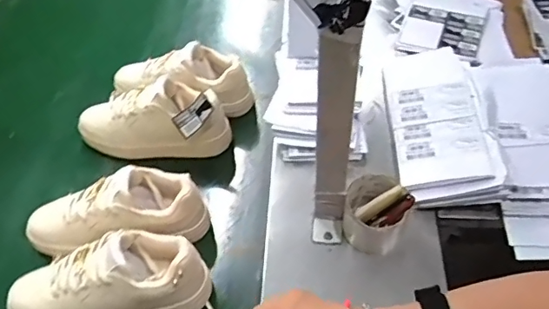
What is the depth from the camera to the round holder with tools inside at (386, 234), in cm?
68.7
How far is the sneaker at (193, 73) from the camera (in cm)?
88.1
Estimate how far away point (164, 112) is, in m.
0.77
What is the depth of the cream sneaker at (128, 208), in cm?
70.2
